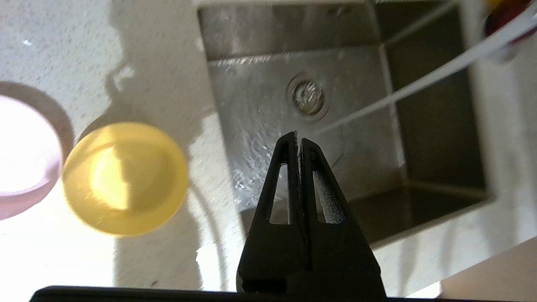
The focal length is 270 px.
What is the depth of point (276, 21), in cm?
46.7
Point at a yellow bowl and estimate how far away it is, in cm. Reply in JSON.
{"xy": [126, 175], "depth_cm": 32.7}
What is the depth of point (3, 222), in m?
0.290
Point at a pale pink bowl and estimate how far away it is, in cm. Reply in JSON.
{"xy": [30, 145], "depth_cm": 29.7}
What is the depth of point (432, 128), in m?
0.632
